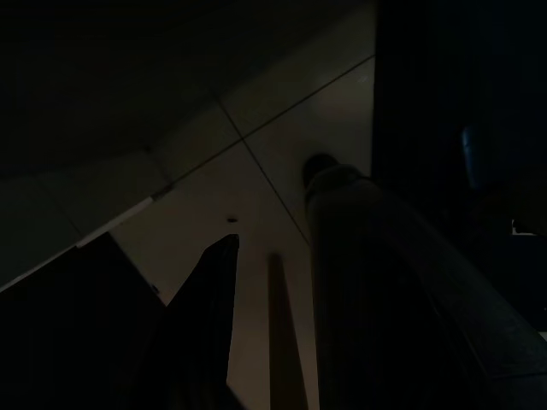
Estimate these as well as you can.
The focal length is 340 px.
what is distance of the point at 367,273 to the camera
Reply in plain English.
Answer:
That's 8.8 centimeters.
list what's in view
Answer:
tiled floor, thin pale strip, long tube-like object, narrow brownish bar, small dark speck, dark shapes
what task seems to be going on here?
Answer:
Can't tell for sure, it's too dark and no clear action is visible.
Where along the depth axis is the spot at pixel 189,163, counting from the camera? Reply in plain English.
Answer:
Its depth is about 58.3 centimeters.
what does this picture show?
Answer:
A very dark view down at a light tiled floor, with dark shapes around the edges and a long tube-like object with a dark round end on the right.
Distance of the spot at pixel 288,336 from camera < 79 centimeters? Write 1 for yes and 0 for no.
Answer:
1
